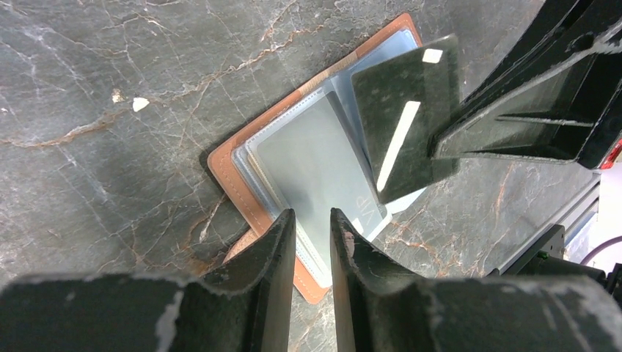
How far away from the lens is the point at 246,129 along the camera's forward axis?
14.6 cm

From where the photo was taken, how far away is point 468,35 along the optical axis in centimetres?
24.9

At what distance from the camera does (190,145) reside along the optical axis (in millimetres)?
134

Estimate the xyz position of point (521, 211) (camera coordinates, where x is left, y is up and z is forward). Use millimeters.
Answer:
(-231, -39, 355)

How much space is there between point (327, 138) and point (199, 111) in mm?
66

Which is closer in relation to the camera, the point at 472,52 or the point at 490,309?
the point at 490,309

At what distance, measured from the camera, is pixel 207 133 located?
0.137 m

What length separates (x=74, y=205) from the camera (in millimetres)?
112

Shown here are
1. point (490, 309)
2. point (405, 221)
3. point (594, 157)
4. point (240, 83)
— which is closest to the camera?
point (490, 309)

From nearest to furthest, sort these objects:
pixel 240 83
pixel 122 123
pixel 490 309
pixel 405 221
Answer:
pixel 490 309, pixel 122 123, pixel 240 83, pixel 405 221

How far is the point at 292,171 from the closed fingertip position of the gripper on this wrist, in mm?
26

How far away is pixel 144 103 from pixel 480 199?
0.284m

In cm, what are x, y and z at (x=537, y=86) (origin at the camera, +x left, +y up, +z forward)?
(-11.3, 4.6, 16.1)

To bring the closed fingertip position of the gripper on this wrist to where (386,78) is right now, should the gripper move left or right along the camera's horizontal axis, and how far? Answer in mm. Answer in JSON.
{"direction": "right", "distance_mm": 35}

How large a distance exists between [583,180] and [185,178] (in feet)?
1.952

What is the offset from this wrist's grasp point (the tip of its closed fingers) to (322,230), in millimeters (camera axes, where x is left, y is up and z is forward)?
(-5, -11, 25)

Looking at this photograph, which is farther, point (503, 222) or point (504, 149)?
point (503, 222)

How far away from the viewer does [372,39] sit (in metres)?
0.187

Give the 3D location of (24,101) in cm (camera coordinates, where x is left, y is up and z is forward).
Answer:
(9.4, 2.4, 10.1)

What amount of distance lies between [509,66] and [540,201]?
0.970 feet

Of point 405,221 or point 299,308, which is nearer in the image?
point 299,308

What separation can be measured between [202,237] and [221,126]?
50 mm

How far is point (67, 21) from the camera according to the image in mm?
105

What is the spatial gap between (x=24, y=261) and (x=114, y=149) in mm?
46

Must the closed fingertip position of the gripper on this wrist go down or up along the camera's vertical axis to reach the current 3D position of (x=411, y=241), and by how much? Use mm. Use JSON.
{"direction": "down", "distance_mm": 30}

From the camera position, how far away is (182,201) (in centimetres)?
13.4

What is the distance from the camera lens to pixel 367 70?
0.143m
